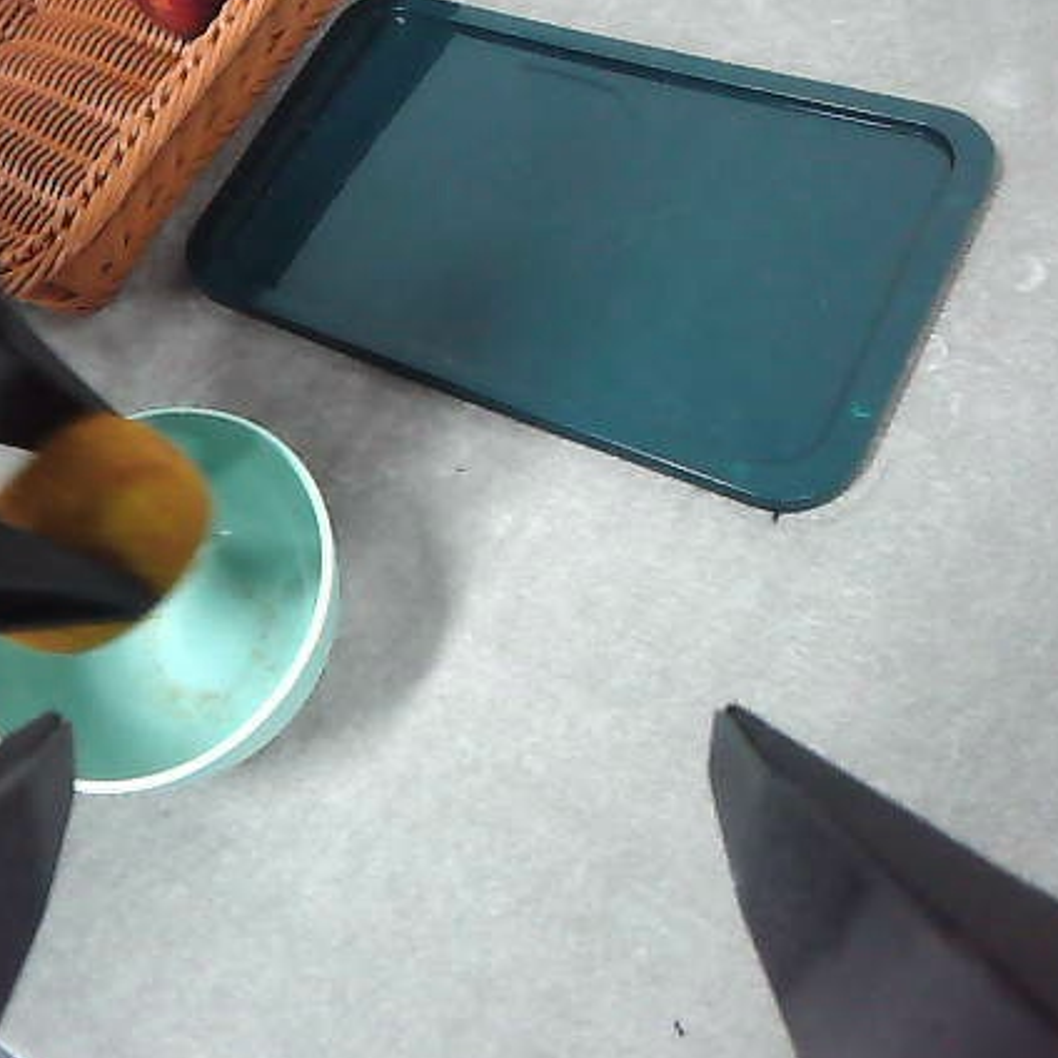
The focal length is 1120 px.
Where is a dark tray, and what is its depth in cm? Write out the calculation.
Pixel: (595, 228)
Edges: (284, 100), (923, 334)
Size in the image = √((923 - 284)² + (334 - 100)²) = 680 px
Physical size ≈ 26.9 cm
Distance from the camera = focal length · physical size / size in the image = 1120 · 26.9 / 680 = 44.3 cm
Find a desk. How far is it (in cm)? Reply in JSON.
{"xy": [622, 702], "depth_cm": 34.0}
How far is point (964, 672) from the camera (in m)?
0.321
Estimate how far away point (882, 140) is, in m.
0.400
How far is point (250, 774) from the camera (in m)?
0.358
